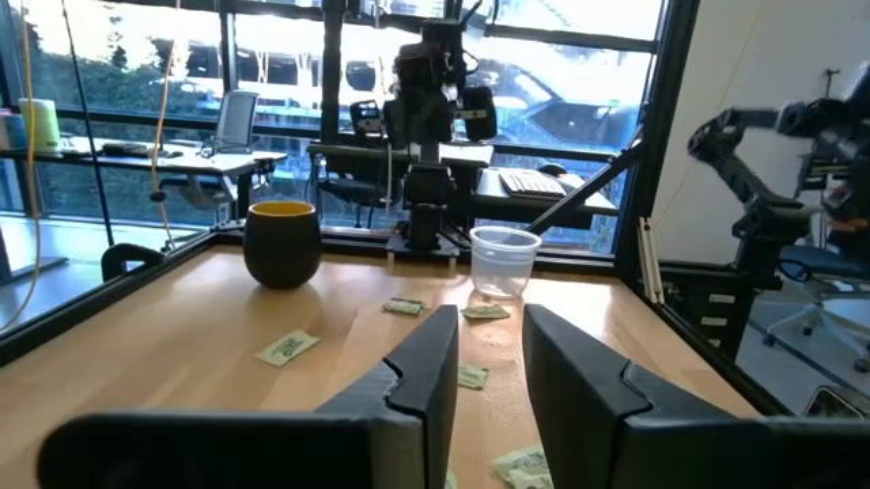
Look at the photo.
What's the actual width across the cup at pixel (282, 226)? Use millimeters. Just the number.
100
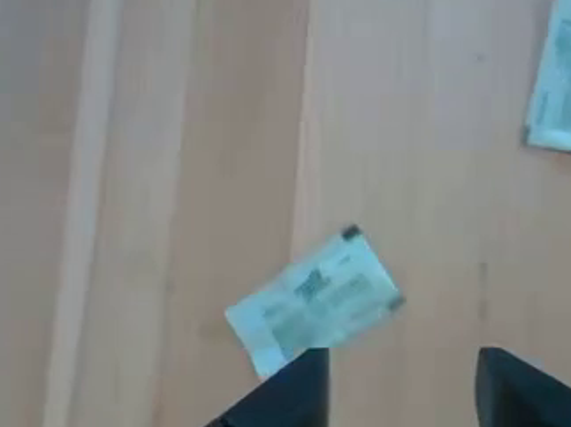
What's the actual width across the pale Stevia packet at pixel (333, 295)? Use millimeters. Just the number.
35
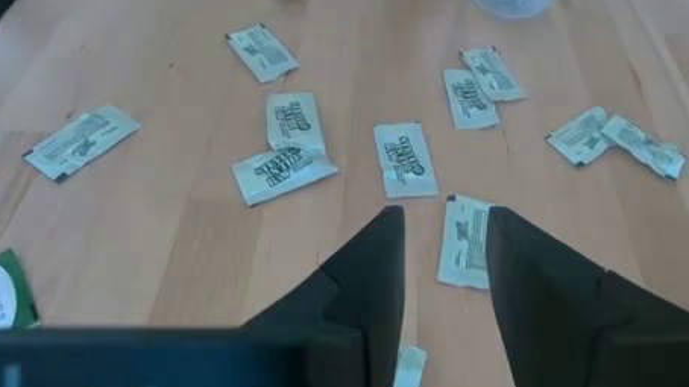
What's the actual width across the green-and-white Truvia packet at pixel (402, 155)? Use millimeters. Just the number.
34
